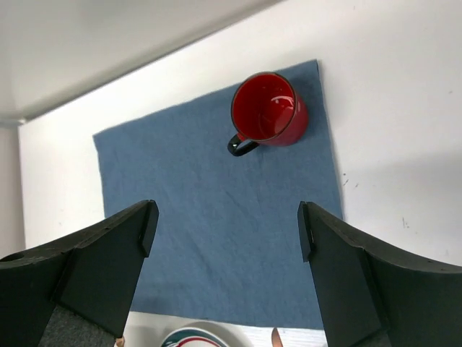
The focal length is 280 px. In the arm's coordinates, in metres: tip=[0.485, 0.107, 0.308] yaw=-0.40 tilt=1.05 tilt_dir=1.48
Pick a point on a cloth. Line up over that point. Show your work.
Cloth: at (225, 263)
Going straight down, the gripper lands at: (328, 203)
Gap right in the image ~ -0.164 m
Gap up in the image ~ -0.100 m
Image right, in the arm's axes = (cos(yaw), sin(yaw)) = (cos(-0.40), sin(-0.40)) = (0.921, -0.389)
Image up, in the arm's axes = (-sin(yaw), cos(yaw)) = (0.389, 0.921)
Move = gap right * image right + gap up * image up = -0.164 * (0.921, -0.389) + (-0.100) * (0.389, 0.921) = (-0.190, -0.028) m
New position = tip + move = (0.485, 0.107) + (-0.190, -0.028) = (0.295, 0.079) m
Length of the move = sqrt((-0.190)**2 + (-0.028)**2) = 0.192 m
Lined up before moving (within 0.02 m)? 0.192 >= 0.02, so no
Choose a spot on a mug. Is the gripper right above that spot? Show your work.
Mug: at (268, 112)
Going straight down, the gripper lands at: (328, 203)
Gap right in the image ~ -0.084 m
Gap up in the image ~ 0.138 m
Image right, in the arm's axes = (cos(yaw), sin(yaw)) = (cos(-0.40), sin(-0.40)) = (0.921, -0.389)
Image up, in the arm's axes = (-sin(yaw), cos(yaw)) = (0.389, 0.921)
Move = gap right * image right + gap up * image up = -0.084 * (0.921, -0.389) + 0.138 * (0.389, 0.921) = (-0.024, 0.160) m
New position = tip + move = (0.485, 0.107) + (-0.024, 0.160) = (0.461, 0.267) m
Length of the move = sqrt((-0.024)**2 + 0.160**2) = 0.162 m
Lined up (within 0.02 m)? 0.162 >= 0.02, so no
